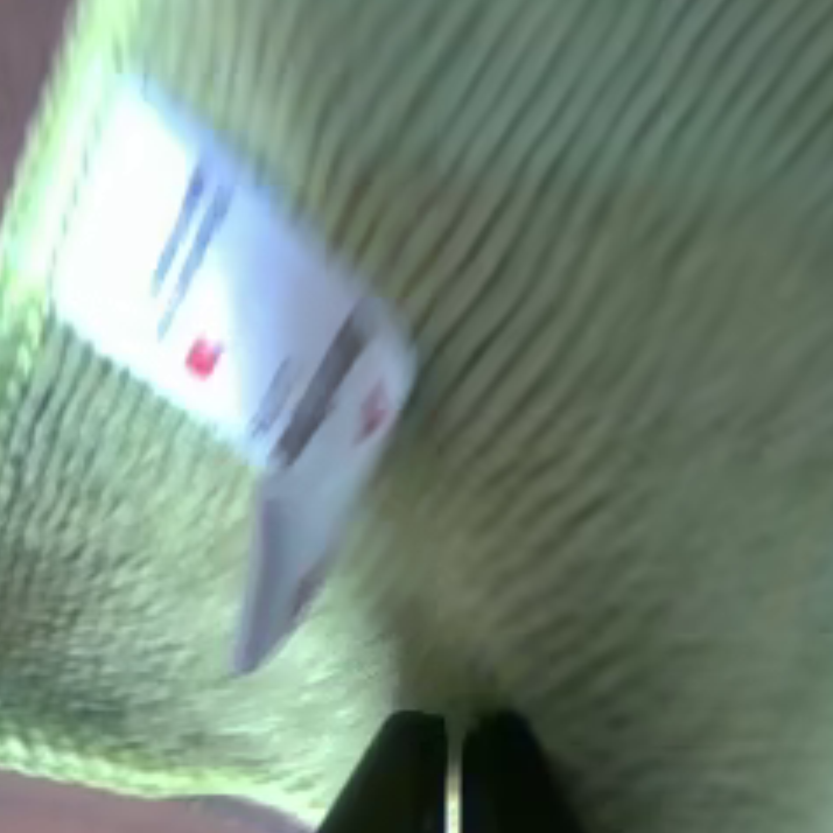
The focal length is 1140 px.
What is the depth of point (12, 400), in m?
0.09
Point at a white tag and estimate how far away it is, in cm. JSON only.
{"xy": [208, 299], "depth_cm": 8.5}
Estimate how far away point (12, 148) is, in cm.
8.4
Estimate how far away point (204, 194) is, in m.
0.08
